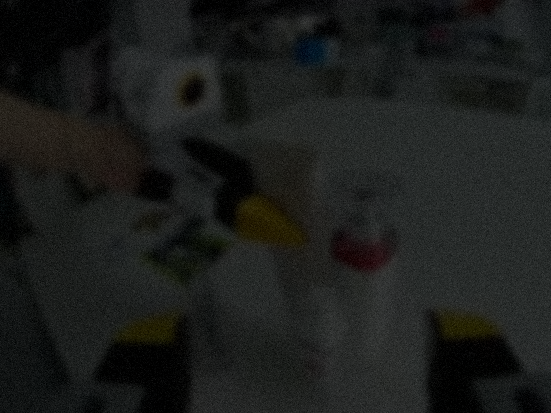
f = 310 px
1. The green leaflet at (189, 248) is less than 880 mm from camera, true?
Yes
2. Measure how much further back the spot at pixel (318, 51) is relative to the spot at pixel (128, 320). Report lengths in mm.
2346
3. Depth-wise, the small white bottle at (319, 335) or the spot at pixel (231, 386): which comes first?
small white bottle at (319, 335)
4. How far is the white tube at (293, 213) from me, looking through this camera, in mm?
196
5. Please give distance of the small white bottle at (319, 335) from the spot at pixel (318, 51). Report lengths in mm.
2968
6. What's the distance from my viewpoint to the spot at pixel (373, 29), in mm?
4703
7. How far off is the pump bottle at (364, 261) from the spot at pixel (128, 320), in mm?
283
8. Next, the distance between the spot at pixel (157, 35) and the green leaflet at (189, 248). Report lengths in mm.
4664
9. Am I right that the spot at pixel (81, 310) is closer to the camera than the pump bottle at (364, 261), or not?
No
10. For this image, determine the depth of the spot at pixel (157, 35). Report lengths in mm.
3870
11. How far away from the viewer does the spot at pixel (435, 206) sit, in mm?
412
